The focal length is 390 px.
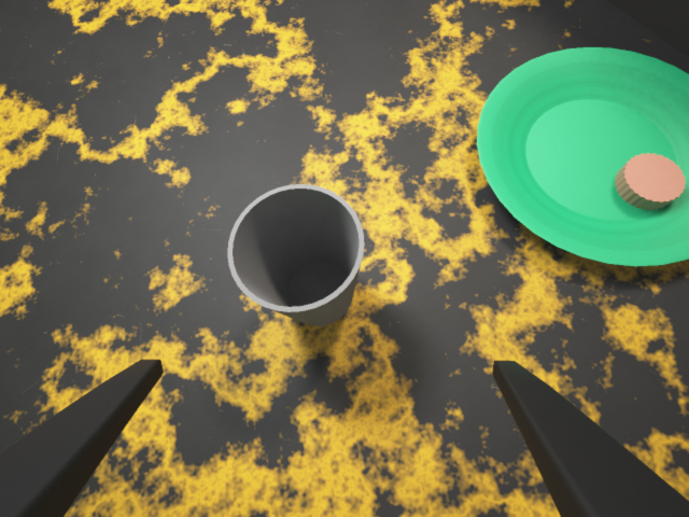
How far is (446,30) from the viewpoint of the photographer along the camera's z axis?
42.2cm

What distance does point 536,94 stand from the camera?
371mm

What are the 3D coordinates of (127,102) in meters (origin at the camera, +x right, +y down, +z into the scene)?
(-0.231, -0.166, 0.420)

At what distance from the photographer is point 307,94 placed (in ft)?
1.331

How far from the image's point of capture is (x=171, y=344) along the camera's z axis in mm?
324

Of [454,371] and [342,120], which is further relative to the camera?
[342,120]

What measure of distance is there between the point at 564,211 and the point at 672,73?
0.564 feet

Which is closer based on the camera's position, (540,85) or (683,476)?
(683,476)

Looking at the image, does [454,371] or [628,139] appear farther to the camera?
[628,139]

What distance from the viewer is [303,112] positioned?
398 mm

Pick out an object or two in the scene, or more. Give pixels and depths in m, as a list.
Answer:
- plate [581,147]: 0.355 m
- cup [298,253]: 0.315 m
- cap [649,181]: 0.322 m

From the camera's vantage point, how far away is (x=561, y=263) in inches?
12.73

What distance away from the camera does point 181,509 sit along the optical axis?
28.1 centimetres

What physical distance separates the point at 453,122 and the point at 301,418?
298 millimetres

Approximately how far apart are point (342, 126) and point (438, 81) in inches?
4.30

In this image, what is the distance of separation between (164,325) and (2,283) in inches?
6.41

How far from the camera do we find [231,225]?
0.359m

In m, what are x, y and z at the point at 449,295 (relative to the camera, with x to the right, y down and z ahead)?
(0.085, 0.030, 0.321)
